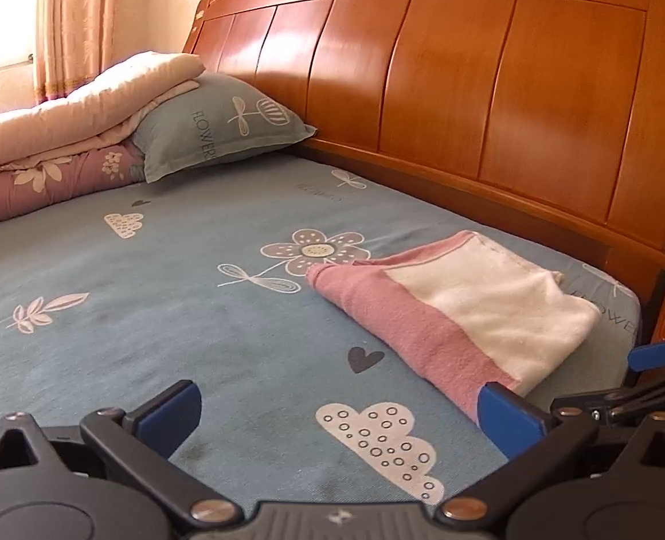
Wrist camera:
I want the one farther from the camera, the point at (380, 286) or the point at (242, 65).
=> The point at (242, 65).
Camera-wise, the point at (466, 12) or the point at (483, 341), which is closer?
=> The point at (483, 341).
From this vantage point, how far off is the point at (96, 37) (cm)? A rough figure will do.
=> Approx. 190 cm.
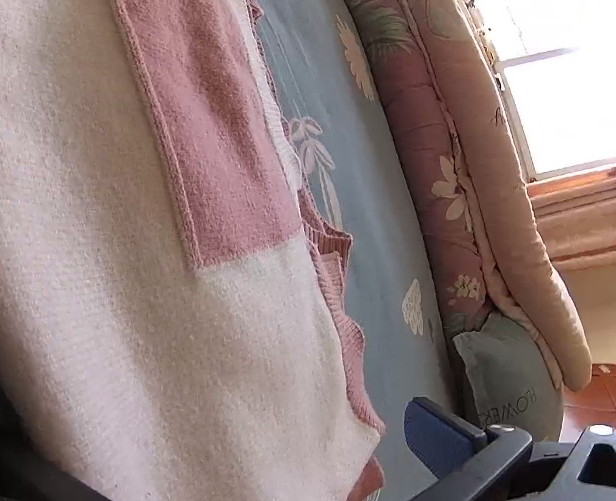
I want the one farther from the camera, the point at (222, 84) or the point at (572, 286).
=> The point at (572, 286).
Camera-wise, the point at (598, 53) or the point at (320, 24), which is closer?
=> The point at (320, 24).
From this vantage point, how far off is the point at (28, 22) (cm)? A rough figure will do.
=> Approx. 12 cm.
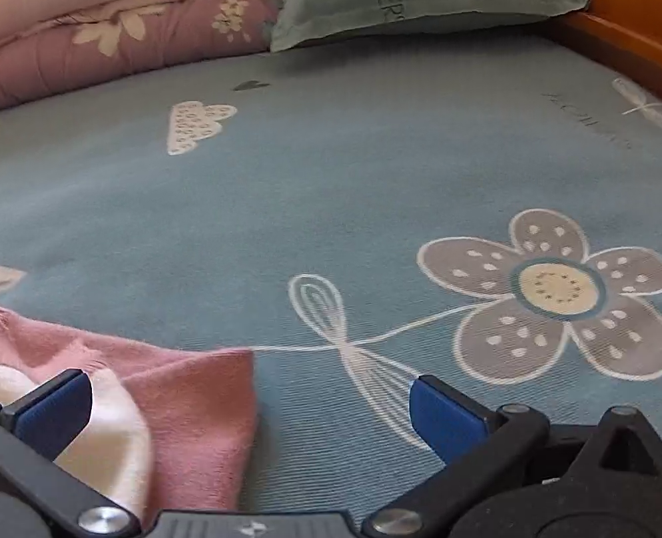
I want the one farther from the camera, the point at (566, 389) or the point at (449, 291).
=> The point at (449, 291).
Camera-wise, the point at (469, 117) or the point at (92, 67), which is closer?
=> The point at (469, 117).
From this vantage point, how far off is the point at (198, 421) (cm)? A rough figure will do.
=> Approx. 19 cm.
